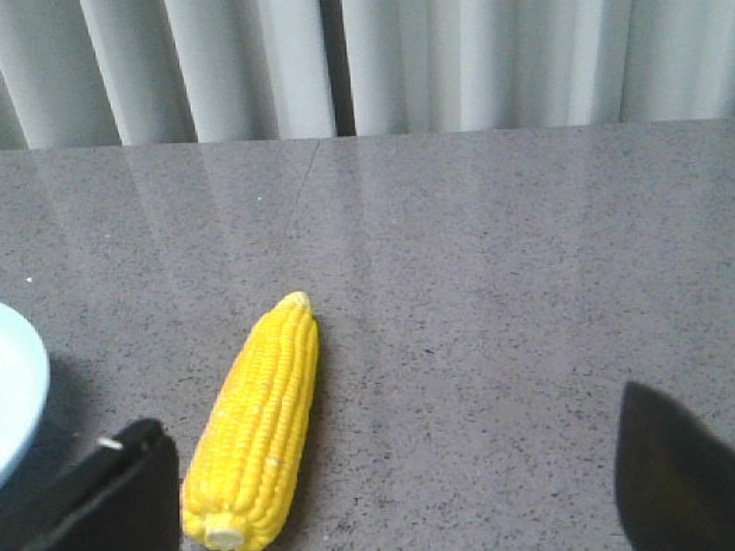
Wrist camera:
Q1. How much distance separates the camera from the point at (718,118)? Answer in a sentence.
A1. The distance from the camera to the point at (718,118) comes out to 708 mm.

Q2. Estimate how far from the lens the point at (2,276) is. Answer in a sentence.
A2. From the lens, the point at (2,276) is about 563 mm away.

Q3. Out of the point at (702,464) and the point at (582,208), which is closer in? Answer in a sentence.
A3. Weighing the point at (702,464) against the point at (582,208) for camera distance, the nearer is the point at (702,464).

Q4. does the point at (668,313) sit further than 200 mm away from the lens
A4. Yes

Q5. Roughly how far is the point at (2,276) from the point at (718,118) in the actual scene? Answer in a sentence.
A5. The 3D distance between the point at (2,276) and the point at (718,118) comes to 689 mm.

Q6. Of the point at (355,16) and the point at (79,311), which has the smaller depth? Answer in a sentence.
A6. The point at (355,16) and the point at (79,311) differ in depth, and the closer of them is the point at (79,311).

